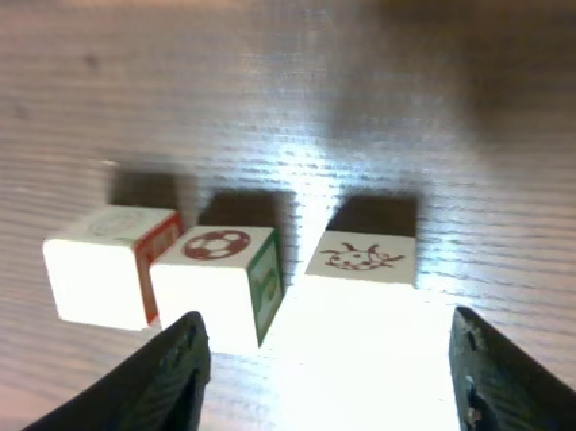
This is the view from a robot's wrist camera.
Passing an item from the spot of the bug-marked block seen at <357, 258> to the spot of the plain-topped block seen at <102, 276>, which image direction does it move: left or right?
a. left b. right
a
If the gripper moved a little to the right in this view, would it get closer to the plain-topped block seen at <102, 276>?
a. no b. yes
a
